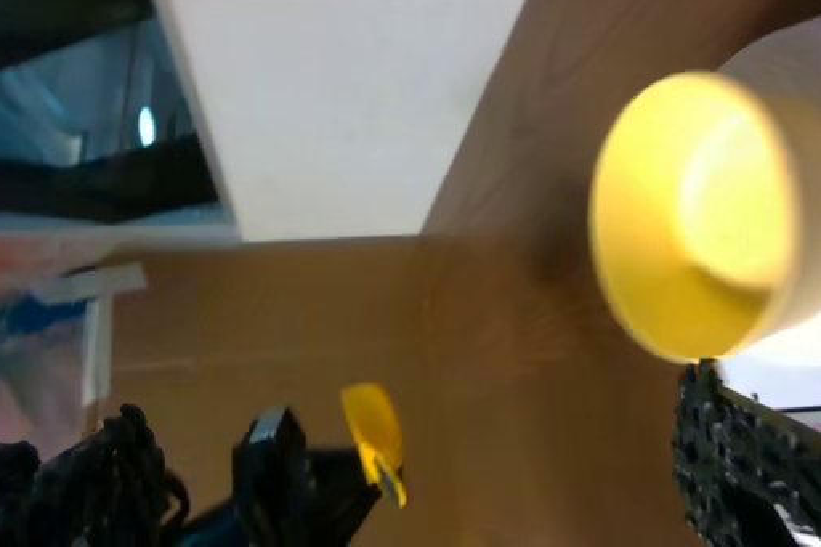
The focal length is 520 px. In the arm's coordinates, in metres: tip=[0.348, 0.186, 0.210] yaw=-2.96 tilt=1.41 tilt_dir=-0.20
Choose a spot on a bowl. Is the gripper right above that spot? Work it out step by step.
Bowl: at (683, 210)
Spot straight below the gripper: right of the picture
Offset right in the picture ≈ -0.146 m
Offset up in the picture ≈ 0.050 m
Picture right, in the arm's axes = (cos(yaw), sin(yaw)) = (cos(-2.96), sin(-2.96)) = (-0.984, -0.181)
Picture up, in the arm's axes = (-sin(yaw), cos(yaw)) = (0.181, -0.984)
Move = offset right · picture right + offset up · picture up = -0.146 · (-0.984, -0.181) + 0.050 · (0.181, -0.984) = (0.153, -0.023) m
New position = tip + move = (0.348, 0.186) + (0.153, -0.023) = (0.501, 0.163) m
Distance to move = √(0.153² + (-0.023)²) = 0.155 m
Lined up (within 0.02 m)? 0.155 ≥ 0.02, so no
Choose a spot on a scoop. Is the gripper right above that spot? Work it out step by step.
Scoop: at (372, 432)
Spot straight below the gripper: right of the picture
Offset right in the picture ≈ -0.224 m
Offset up in the picture ≈ -0.086 m
Picture right, in the arm's axes = (cos(yaw), sin(yaw)) = (cos(-2.96), sin(-2.96)) = (-0.984, -0.181)
Picture up, in the arm's axes = (-sin(yaw), cos(yaw)) = (0.181, -0.984)
Move = offset right · picture right + offset up · picture up = -0.224 · (-0.984, -0.181) + (-0.086) · (0.181, -0.984) = (0.205, 0.125) m
New position = tip + move = (0.348, 0.186) + (0.205, 0.125) = (0.553, 0.311) m
Distance to move = √(0.205² + 0.125²) = 0.240 m
Lined up (within 0.02 m)? 0.240 ≥ 0.02, so no
